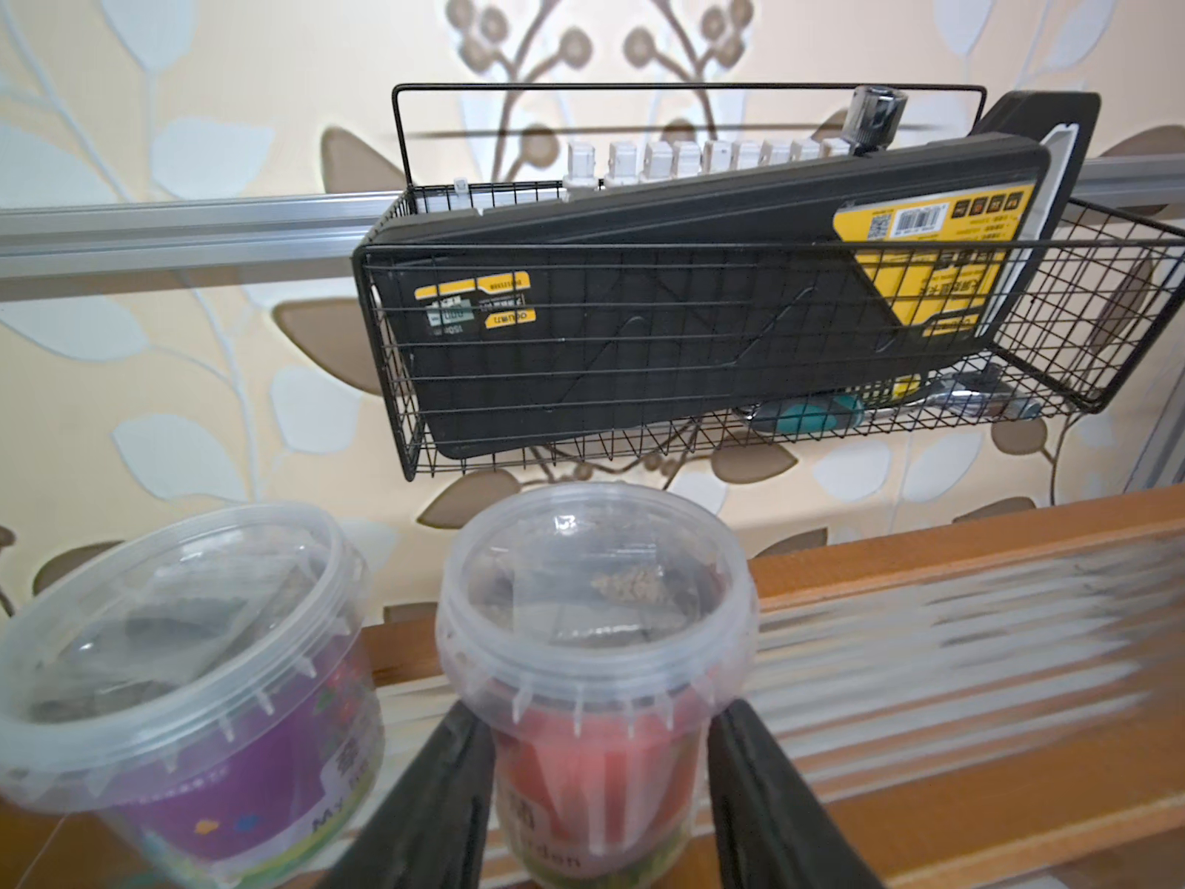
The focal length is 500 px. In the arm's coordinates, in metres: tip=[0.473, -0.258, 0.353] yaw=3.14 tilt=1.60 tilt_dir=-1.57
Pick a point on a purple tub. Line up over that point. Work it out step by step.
Purple tub: pixel (201, 693)
Spot straight below the gripper: (606, 873)
Error right in the image ≈ -0.073 m
Error up in the image ≈ -0.001 m
Image right, in the arm's axes = (cos(yaw), sin(yaw)) = (cos(3.14), sin(3.14)) = (-1.000, 0.002)
Image up, in the arm's axes = (-sin(yaw), cos(yaw)) = (-0.002, -1.000)
Move = error right · image right + error up · image up = -0.073 · (-1.000, 0.002) + (-0.001) · (-0.002, -1.000) = (0.073, 0.001) m
Target = tip + move = (0.473, -0.258) + (0.073, 0.001) = (0.546, -0.257) m
Length of the move = √(0.073² + 0.001²) = 0.073 m
Lined up to begin with (within 0.02 m)? 0.073 ≥ 0.02, so no
